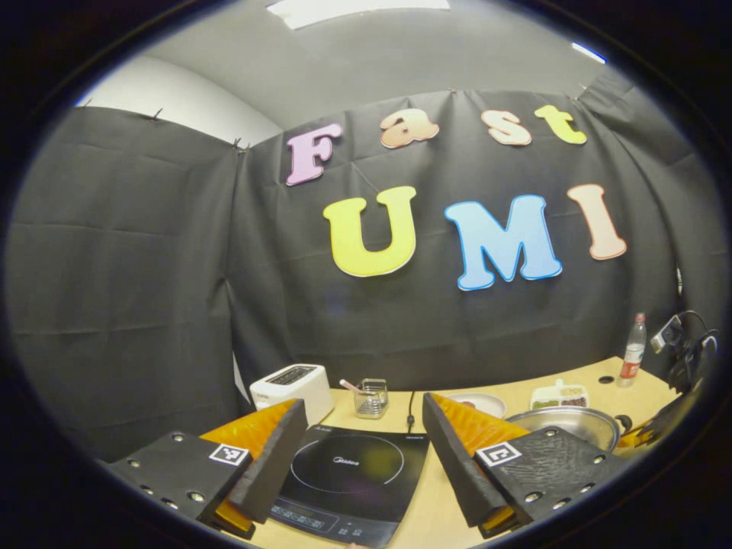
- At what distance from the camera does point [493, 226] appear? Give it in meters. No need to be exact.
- 0.73 m
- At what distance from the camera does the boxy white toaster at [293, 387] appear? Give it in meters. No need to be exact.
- 0.52 m
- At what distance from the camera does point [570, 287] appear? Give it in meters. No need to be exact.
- 0.61 m
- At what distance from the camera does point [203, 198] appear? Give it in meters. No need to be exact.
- 0.99 m
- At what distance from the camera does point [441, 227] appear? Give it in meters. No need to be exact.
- 0.78 m
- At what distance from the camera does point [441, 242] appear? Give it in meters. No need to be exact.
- 0.78 m
